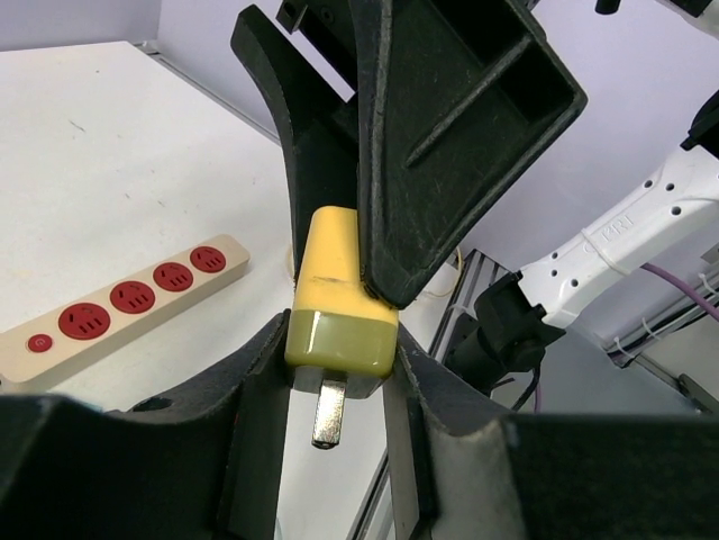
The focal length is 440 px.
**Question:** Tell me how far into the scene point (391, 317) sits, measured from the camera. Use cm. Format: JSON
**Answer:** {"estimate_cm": 11.0}

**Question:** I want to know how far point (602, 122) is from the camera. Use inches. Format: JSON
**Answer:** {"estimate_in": 24.1}

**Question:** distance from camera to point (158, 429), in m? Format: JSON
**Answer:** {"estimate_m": 0.042}

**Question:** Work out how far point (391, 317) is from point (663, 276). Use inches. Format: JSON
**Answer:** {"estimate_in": 16.3}

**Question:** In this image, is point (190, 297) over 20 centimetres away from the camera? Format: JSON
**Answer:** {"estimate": true}

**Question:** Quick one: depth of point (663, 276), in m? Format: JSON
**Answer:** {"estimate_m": 0.413}

